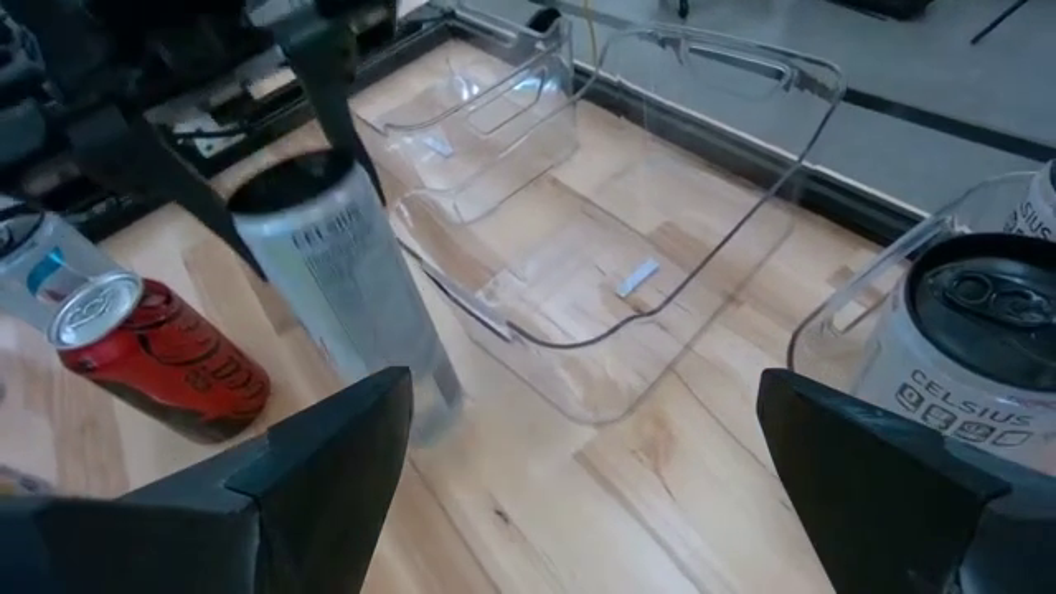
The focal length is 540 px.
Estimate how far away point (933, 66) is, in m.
1.75
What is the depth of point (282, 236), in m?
0.20
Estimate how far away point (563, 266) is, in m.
0.41
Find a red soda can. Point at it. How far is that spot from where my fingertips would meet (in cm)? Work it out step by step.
Where the fingertips would meet: at (590, 391), depth ≈ 10.9 cm
Red soda can: at (134, 339), depth ≈ 29.3 cm
Forward = object depth − fingertip depth = 29.3 − 10.9 = 18.4 cm
Right of the fingertips ≈ -23.4 cm
Down from the fingertips ≈ 0.3 cm
Distance = √(forward² + right² + down²) = √(18.4² + (-23.4)² + 0.3²) = 29.8 cm
